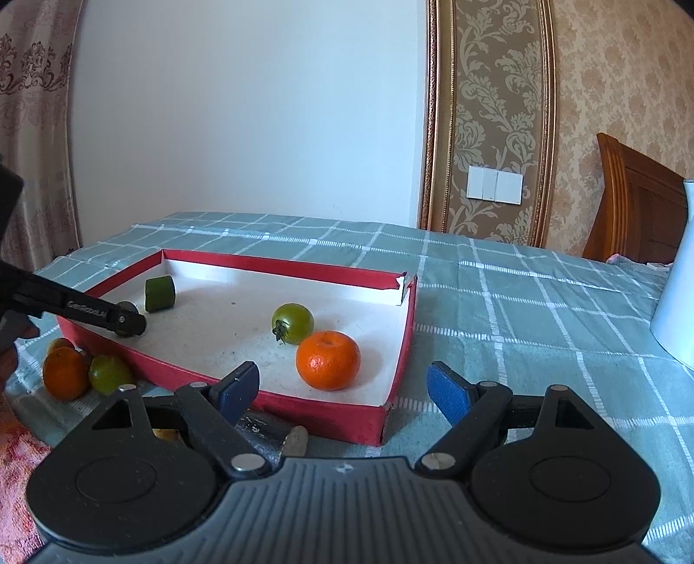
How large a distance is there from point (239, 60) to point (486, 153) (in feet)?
2.440

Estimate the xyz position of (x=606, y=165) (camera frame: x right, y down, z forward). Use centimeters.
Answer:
(83.9, -39.6, 72.8)

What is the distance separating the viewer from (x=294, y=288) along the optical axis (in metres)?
0.345

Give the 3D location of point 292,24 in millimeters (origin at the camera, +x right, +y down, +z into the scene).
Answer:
(-147, -750, 683)

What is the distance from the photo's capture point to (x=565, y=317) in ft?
1.041

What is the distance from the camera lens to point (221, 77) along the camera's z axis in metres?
0.748

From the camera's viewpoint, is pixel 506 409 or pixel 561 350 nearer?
pixel 506 409

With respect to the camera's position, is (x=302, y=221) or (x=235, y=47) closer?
(x=302, y=221)

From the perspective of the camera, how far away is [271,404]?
0.170 meters

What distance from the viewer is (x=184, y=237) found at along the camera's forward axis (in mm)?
554

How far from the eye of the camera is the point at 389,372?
9.20 inches

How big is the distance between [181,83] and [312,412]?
1.015 metres

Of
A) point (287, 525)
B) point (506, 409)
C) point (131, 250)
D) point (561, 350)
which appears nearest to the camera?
point (287, 525)

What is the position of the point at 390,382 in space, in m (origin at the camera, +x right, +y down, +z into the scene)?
(0.033, 0.067, 0.224)

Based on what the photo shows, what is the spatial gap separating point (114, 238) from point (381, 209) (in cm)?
69.7

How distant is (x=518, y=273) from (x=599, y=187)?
30.80 inches

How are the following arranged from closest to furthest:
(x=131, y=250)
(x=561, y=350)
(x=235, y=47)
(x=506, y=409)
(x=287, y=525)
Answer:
1. (x=287, y=525)
2. (x=506, y=409)
3. (x=561, y=350)
4. (x=131, y=250)
5. (x=235, y=47)

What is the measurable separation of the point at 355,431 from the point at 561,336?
25.0 centimetres

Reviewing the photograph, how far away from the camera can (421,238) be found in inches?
22.54

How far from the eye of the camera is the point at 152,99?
75.7cm

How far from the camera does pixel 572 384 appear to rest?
0.706 ft

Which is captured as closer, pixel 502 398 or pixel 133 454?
pixel 133 454

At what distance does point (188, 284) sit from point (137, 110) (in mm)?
847
